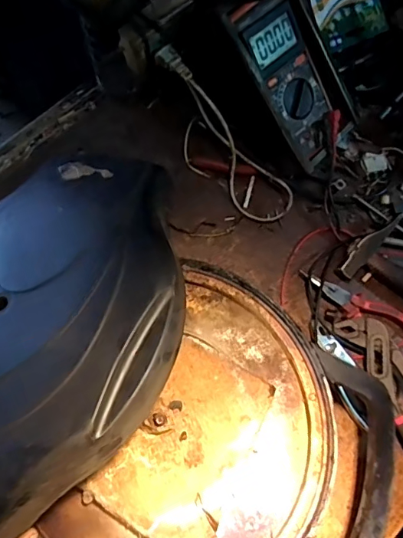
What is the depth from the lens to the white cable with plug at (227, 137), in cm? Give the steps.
Edge pixels: (154, 56), (287, 213)
Actual size across the line of sight ~ 23.1 cm
Size in pixels = sqrt((287 - 154)**2 + (213 - 56)**2) = 206 px
Focal length ~ 450 px
Depth = focal length * actual size / size in pixels = 450 * 23.1 / 206 = 50.5 cm
